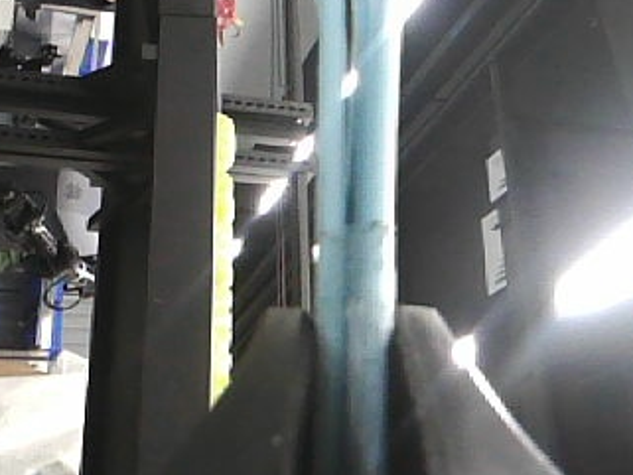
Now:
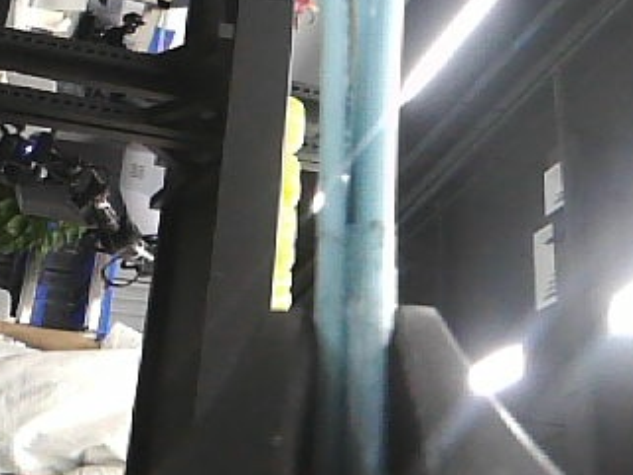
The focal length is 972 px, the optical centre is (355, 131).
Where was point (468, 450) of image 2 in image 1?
on the gripper
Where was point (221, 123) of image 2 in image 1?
[152, 142]
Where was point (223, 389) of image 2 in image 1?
on the gripper
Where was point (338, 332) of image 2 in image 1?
on the gripper
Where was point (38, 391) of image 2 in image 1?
out of view
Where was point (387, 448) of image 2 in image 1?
on the gripper
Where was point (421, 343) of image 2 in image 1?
on the gripper
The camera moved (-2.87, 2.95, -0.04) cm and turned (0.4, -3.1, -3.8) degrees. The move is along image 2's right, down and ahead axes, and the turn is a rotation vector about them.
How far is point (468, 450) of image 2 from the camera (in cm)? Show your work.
Same point in image 1: it moves with the camera, so can't triangulate
Depth ≈ 8.5 cm
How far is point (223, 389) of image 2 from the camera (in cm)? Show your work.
Same point in image 1: it moves with the camera, so can't triangulate
Depth ≈ 9.4 cm
